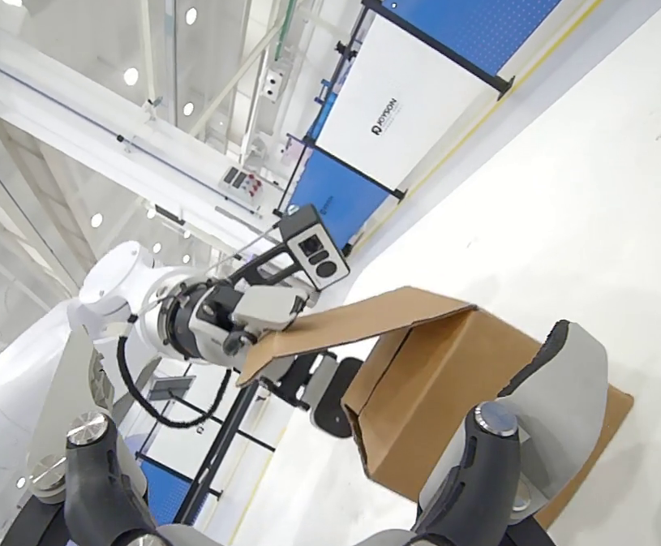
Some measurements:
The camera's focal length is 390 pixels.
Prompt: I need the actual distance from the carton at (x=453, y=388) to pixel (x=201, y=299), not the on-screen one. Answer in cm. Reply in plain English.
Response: ~18.1 cm

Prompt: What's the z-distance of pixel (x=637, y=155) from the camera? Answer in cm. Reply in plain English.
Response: 23.6 cm or so.

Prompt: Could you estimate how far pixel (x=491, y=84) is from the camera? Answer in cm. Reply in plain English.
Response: It's roughly 274.7 cm from the lens.

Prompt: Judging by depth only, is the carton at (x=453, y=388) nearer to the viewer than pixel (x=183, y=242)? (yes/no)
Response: yes

